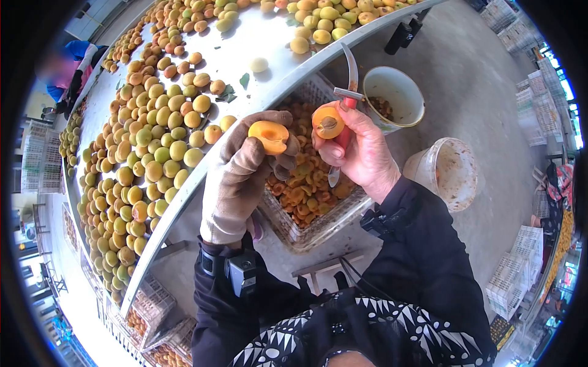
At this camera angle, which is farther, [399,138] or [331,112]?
[399,138]

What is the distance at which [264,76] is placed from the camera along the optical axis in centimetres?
33.3

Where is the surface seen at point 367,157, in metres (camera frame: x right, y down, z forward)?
(0.082, -0.048, 0.221)

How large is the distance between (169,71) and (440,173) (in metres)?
1.05

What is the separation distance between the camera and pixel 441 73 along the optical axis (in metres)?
0.70

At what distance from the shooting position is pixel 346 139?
0.778 feet

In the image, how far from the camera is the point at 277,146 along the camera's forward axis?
177 millimetres

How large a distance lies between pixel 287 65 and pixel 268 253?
643 mm

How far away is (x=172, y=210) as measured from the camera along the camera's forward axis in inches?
11.21

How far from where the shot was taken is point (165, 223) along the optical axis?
0.939ft

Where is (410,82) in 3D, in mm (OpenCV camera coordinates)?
(365, -376, 469)

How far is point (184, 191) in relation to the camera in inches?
11.16

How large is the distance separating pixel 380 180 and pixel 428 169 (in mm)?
402

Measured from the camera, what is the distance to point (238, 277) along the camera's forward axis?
208 mm

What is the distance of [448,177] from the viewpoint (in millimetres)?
644

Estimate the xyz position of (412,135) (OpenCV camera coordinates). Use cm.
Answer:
(49.5, -26.6, 70.1)

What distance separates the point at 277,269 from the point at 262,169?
0.60 m

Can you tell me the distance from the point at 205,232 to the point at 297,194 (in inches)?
17.38

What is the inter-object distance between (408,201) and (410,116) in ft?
1.62
